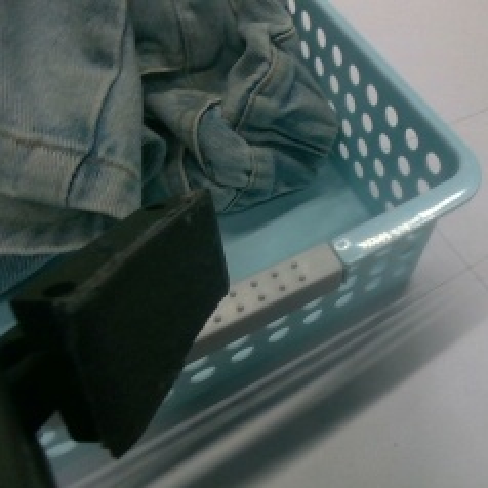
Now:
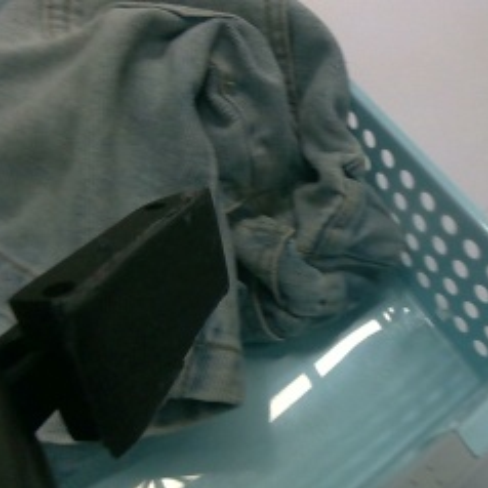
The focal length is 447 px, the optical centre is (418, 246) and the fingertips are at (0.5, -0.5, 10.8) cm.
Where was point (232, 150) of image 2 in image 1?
[155, 6]
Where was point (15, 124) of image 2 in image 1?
out of view
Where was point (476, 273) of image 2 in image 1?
[397, 143]
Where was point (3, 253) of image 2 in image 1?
out of view
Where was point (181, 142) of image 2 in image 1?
out of view
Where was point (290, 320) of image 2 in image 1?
[214, 190]
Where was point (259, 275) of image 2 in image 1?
[180, 135]
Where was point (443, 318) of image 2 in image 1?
[377, 209]
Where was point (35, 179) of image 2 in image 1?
out of view
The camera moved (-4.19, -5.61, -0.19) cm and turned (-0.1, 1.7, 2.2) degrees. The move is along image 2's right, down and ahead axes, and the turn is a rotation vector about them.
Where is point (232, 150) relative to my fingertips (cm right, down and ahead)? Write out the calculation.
Same point in image 1: (155, 6)
Lens distortion: small
With the camera's turn undone = (155, 6) rotated by (0.1, -1.7, -2.2) degrees = (127, 11)
Shift in y = 11 − 150 = -139 px
Pixels from centre = 11 − 246 = -235 px
Depth = (focal length × move down − pixels from centre × move ahead) ÷ shift = (447 × (-5.61) − (-235) × (-0.19)) ÷ (-139) = (-2507.67 − 44.65) ÷ (-139) = -2552.32 ÷ (-139) = 18.4 cm
Right of the camera = (x − centre x) × depth ÷ focal length = (232 − 418) × 18.4 ÷ 447 = -7.7 cm
Down from the camera = (y − centre y) × depth ÷ focal length = (150 − 246) × 18.4 ÷ 447 = -4.0 cm
Offset = (right, down, depth) − fingertips = (-7.7, -4.0, 18.4) − (0.5, -0.5, 10.8) = (-8.2, -3.5, 7.6) cm
Would the fingertips close on that exact spot? no
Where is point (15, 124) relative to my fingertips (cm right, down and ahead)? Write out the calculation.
Same point in image 1: out of view, so can't triangulate
Depth by eye ≈ 15.2 cm
Right of the camera ≈ -13.9 cm
Down from the camera ≈ -4.2 cm
Offset = (right, down, depth) − fingertips = (-13.9, -4.2, 15.2) − (0.5, -0.5, 10.8) = (-14.4, -3.7, 4.4) cm
Would the fingertips close on that exact spot? no
